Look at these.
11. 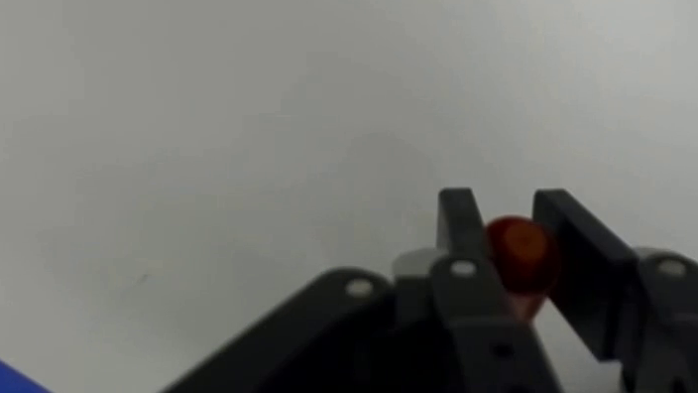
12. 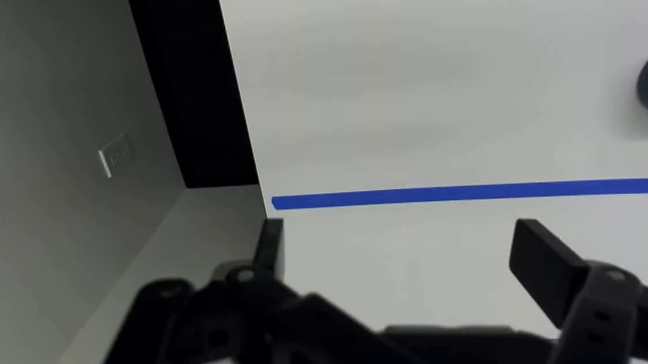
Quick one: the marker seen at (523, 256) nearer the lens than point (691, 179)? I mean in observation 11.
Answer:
Yes
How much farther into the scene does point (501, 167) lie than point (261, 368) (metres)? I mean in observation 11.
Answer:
0.122
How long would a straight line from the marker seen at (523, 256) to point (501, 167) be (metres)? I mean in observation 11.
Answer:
0.081
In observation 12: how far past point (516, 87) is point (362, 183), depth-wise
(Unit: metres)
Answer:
0.085
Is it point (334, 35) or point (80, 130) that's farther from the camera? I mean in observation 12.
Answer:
point (80, 130)
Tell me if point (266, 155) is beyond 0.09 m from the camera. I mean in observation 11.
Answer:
Yes
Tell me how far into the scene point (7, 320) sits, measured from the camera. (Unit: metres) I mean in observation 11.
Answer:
0.232
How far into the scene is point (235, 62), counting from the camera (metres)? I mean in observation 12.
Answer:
0.540
